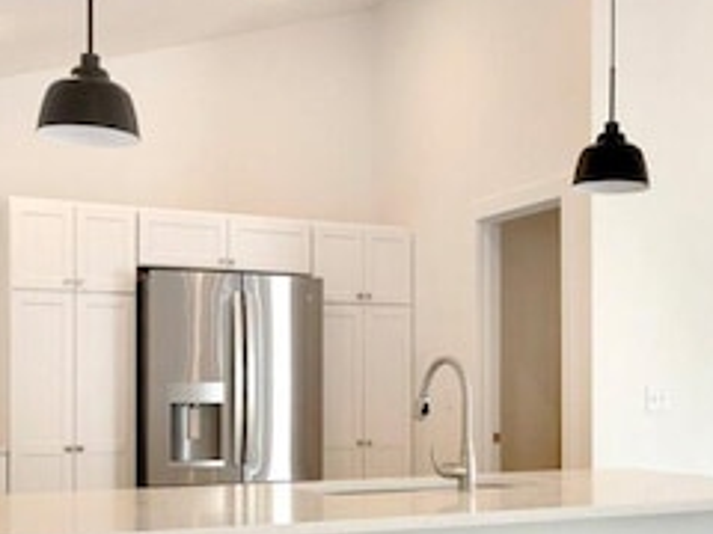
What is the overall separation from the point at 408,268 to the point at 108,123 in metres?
3.79

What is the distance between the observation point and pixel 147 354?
573cm

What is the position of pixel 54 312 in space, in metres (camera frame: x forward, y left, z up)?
(5.70, 1.46, -0.24)

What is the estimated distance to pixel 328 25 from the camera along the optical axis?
7.19 m

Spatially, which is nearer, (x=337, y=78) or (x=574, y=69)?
(x=574, y=69)

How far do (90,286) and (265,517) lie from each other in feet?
11.5

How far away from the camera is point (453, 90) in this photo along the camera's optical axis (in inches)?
240

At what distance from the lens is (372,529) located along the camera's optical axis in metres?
2.48

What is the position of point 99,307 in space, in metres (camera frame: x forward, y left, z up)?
(5.79, 1.27, -0.22)

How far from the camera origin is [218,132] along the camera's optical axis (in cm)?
685

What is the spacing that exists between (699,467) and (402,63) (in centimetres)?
308

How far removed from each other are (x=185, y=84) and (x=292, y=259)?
1343mm

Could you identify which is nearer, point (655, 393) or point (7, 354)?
point (655, 393)

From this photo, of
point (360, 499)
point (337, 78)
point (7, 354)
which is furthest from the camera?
point (337, 78)

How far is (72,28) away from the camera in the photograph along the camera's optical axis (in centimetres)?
557

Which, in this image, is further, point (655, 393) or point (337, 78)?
point (337, 78)

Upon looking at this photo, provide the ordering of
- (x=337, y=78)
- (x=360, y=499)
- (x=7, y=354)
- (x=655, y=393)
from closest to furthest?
(x=360, y=499) < (x=655, y=393) < (x=7, y=354) < (x=337, y=78)

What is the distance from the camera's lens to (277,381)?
5.89m

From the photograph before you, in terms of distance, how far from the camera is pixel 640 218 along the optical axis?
4.88 metres

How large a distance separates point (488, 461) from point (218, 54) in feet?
9.56

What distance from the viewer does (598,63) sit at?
15.8 feet

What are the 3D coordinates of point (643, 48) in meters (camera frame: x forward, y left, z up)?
(4.95, -1.26, 0.95)

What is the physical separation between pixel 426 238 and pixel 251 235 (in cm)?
97
